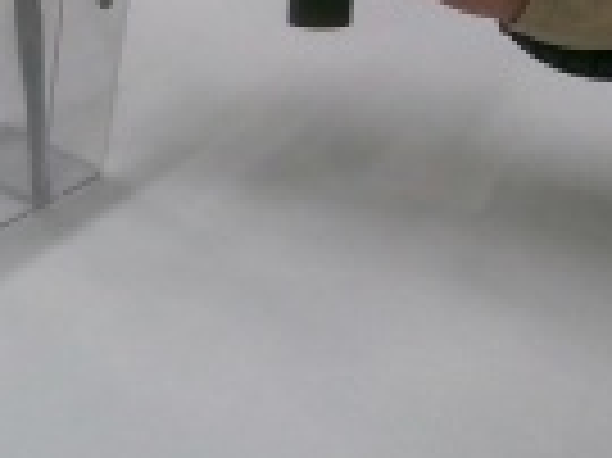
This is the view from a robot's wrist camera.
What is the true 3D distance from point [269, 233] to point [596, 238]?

The distance is about 13.3 centimetres.

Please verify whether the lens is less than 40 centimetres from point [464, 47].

no

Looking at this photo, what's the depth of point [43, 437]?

About 24.4 centimetres from the camera.

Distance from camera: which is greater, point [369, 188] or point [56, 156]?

Point [369, 188] is the more distant one.

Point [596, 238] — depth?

Roughly 41.4 centimetres from the viewpoint.

